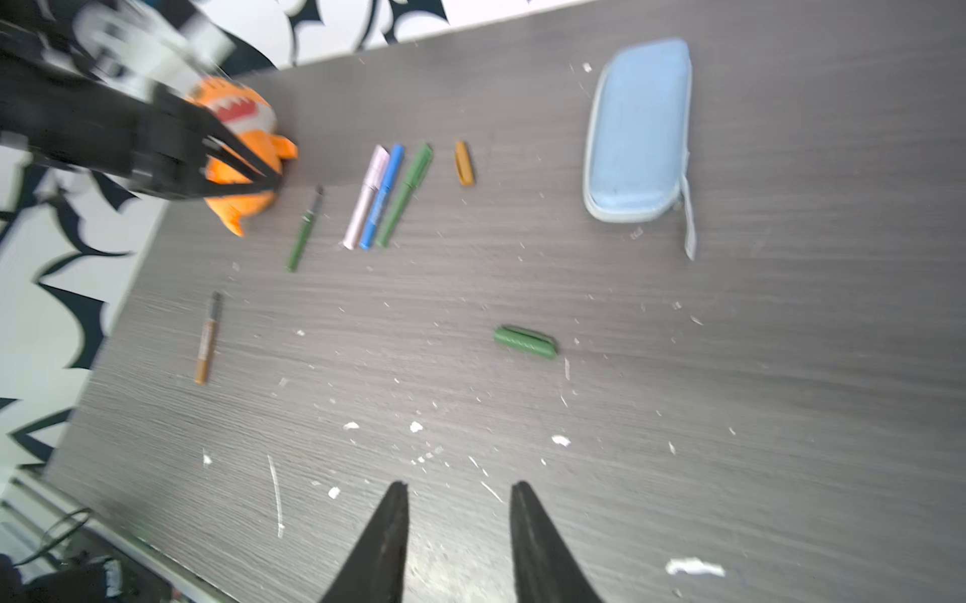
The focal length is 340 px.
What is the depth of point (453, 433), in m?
0.32
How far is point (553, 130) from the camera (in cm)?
38.4
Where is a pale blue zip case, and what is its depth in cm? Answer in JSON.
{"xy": [635, 158], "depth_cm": 29.7}
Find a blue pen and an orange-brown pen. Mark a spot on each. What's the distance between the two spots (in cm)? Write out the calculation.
Blue pen: pixel (397, 149), depth ~ 44.3 cm
Orange-brown pen: pixel (209, 329), depth ~ 46.8 cm
Offset in the image plane ~ 34.6 cm
Depth offset = 46.8 - 44.3 = 2.5 cm
Total distance = sqrt(offset in the image plane**2 + depth offset**2) = sqrt(34.6**2 + 2.5**2) = 34.7 cm
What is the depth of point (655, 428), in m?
0.27
